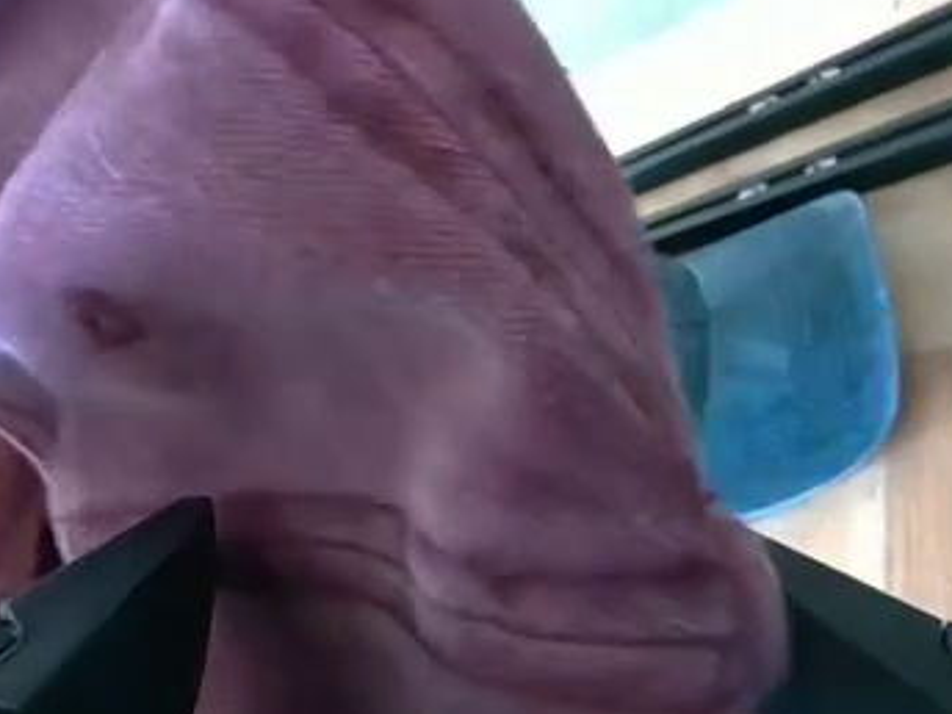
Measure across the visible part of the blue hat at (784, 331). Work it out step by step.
Physical size ≈ 12.3 cm
Edges: (755, 227), (827, 483)
Apparent size = sqrt((827 - 755)^2 + (483 - 227)^2) = 266 px
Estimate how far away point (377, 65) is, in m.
0.08
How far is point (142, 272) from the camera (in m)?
0.10
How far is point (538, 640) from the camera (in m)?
0.09
